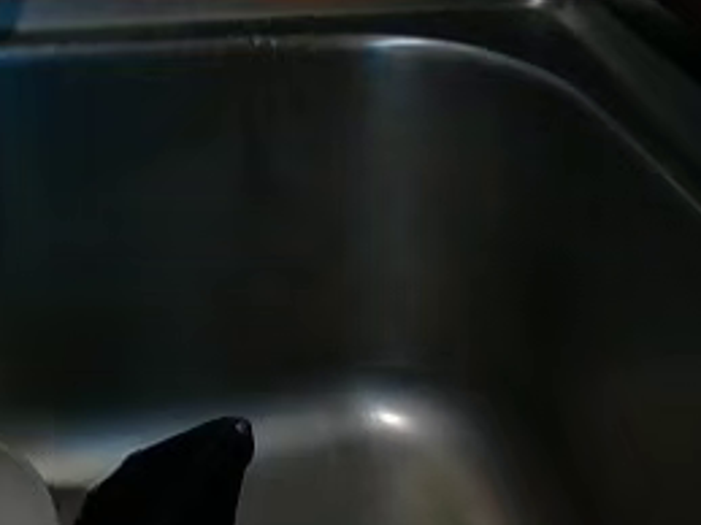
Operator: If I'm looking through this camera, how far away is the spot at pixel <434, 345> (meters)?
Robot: about 0.470 m
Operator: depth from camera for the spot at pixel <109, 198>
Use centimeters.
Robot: about 43.9 cm
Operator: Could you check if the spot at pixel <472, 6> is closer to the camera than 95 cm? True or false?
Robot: true
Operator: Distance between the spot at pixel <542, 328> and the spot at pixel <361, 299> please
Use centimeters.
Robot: about 8.8 cm
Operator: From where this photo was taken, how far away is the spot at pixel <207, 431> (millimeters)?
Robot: about 100 mm
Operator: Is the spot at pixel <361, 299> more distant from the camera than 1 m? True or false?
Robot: false
